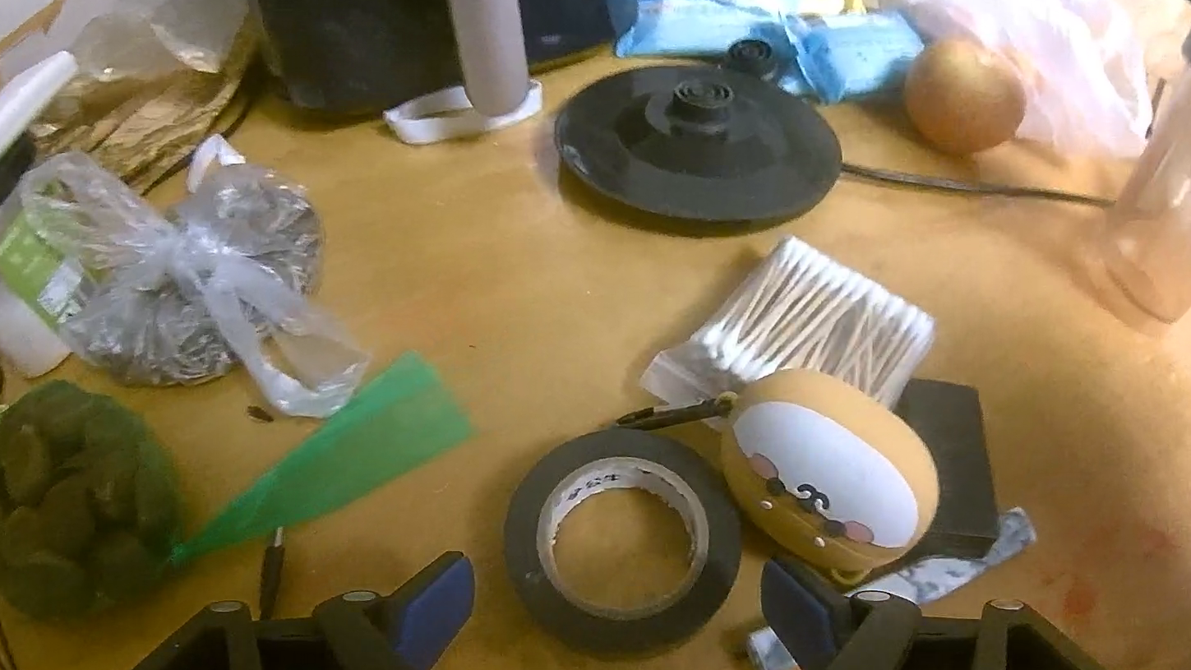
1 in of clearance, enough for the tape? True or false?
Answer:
false
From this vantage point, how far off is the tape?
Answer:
Estimated at 7.7 in.
